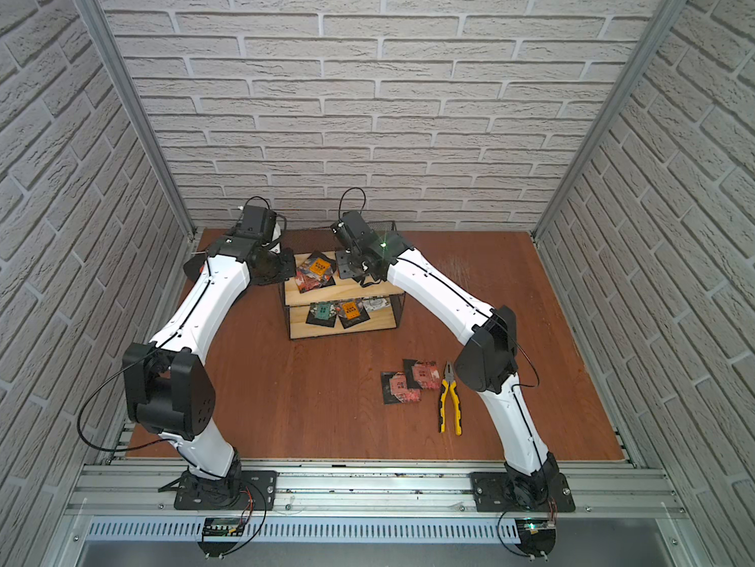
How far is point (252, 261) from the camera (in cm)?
60.7
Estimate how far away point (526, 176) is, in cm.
110.6
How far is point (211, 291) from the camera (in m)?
0.533
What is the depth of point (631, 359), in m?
0.864
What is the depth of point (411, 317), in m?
1.026
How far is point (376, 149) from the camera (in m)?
1.039
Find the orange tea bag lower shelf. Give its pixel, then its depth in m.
(351, 312), 1.003 m
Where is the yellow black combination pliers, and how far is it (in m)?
(446, 388), 0.881 m
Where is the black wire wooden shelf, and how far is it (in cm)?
(317, 302), 86.3 cm
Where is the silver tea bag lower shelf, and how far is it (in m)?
(372, 303), 1.026 m
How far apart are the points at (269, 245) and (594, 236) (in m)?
0.873
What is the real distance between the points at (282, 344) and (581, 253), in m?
0.881
